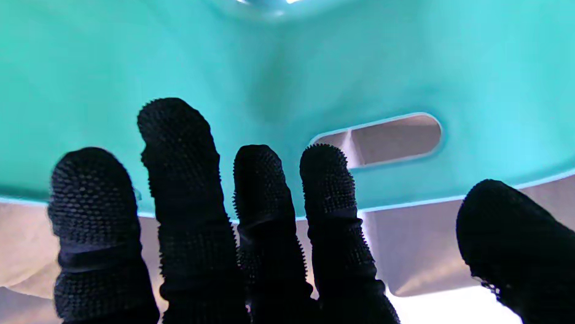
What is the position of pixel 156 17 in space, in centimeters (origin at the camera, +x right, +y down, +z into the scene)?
(-6.4, -7.0, 16.3)

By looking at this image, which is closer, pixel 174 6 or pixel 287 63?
pixel 174 6

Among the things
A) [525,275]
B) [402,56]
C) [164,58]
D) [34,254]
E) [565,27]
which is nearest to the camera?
[525,275]

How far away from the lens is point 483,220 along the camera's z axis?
0.243ft

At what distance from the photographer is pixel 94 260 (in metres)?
0.07

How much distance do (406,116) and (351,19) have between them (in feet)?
0.24

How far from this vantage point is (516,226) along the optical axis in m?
0.07

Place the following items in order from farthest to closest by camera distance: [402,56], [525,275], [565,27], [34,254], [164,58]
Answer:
[34,254]
[402,56]
[164,58]
[565,27]
[525,275]

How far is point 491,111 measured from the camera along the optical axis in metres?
0.17

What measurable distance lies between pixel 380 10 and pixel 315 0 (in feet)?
0.14

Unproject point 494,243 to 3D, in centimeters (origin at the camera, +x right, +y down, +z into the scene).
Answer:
(4.3, 1.7, 7.0)

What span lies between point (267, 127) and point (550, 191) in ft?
1.27

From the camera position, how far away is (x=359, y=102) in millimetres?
205

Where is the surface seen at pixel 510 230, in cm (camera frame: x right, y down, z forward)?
(4.5, 1.4, 7.0)

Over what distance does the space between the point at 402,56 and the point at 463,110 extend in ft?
0.15

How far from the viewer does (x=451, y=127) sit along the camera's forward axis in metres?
0.18

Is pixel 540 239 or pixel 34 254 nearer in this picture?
pixel 540 239

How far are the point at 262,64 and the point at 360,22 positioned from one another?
0.07 metres

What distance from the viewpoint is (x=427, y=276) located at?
37.2 centimetres

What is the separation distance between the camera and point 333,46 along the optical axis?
218 mm

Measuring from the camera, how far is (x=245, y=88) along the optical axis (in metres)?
0.21

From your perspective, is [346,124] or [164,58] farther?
[346,124]

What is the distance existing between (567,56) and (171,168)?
144mm
